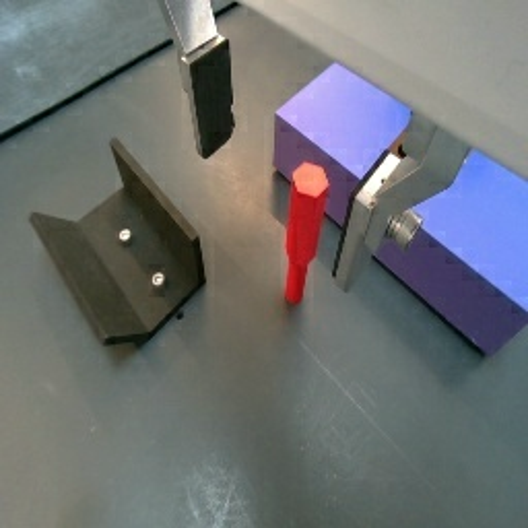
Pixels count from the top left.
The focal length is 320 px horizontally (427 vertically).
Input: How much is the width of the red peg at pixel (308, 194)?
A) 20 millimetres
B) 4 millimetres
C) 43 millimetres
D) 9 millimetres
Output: A
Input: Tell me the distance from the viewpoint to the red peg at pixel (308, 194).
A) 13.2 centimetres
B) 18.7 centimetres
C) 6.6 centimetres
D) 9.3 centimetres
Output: B
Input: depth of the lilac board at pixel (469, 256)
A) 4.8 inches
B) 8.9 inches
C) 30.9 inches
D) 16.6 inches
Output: B
